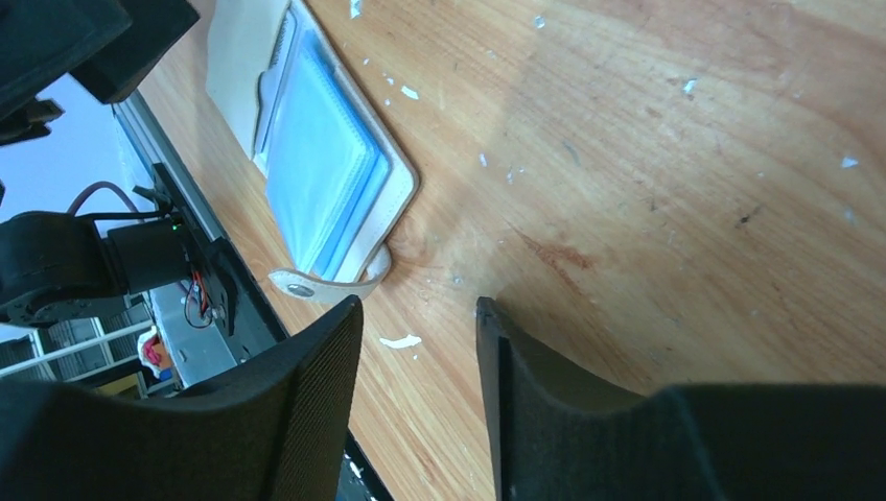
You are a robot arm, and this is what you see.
sideways move needed to align with the wallet located at (315, 140)? Give it in centimetres. Leave out the unit. Count right as positive.
-4.4

How much does the wrist need to advance for the fingertips to be even with the wallet located at (315, 140)? Give it in centimetres. Leave out the unit.
6.8

